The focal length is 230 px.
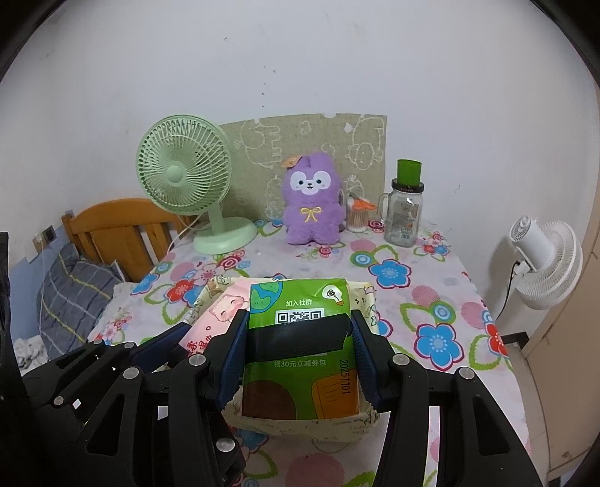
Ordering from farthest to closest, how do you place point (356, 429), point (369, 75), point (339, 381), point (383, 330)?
1. point (369, 75)
2. point (383, 330)
3. point (356, 429)
4. point (339, 381)

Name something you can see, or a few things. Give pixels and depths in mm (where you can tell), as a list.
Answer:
- purple plush (313, 199): 482 mm
- green tissue pack (300, 337): 99 mm
- glass jar (405, 214)
- table (431, 300): 338 mm
- green fan (188, 180): 377 mm
- pink pack (214, 318): 141 mm

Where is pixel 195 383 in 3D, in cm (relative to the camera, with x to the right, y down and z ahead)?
(-3.4, 4.2, 6.3)

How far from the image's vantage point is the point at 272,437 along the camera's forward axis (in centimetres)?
19.1

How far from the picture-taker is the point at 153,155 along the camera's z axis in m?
0.35

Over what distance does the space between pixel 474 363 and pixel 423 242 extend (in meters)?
0.33

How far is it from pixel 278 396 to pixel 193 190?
410 mm

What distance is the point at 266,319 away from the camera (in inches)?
4.24

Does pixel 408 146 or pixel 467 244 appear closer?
pixel 408 146

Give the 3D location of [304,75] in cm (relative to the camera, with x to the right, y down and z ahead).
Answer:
(1.5, -43.0, 42.5)

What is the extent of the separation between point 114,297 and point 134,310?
0.36 m

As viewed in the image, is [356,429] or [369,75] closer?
[356,429]

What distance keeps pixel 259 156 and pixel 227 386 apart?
580 mm

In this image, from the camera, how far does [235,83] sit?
1.468 feet

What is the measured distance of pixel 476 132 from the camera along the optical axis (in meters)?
0.41

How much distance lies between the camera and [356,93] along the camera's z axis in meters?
0.43

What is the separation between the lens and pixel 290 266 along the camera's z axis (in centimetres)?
45.3

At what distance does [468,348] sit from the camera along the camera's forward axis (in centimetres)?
24.5
